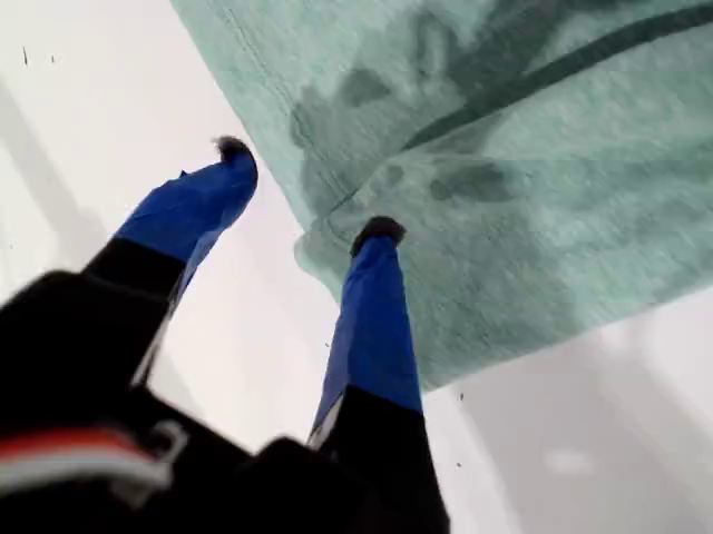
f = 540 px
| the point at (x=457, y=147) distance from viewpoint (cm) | 15.3 |
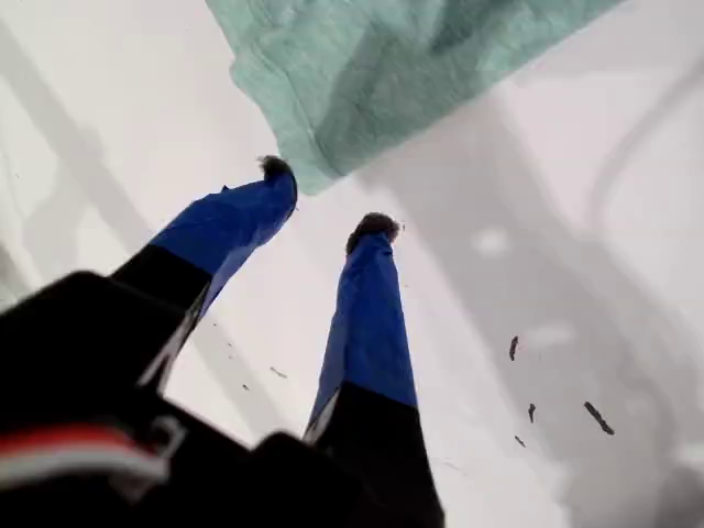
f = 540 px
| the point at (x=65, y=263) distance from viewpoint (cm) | 36.1 |
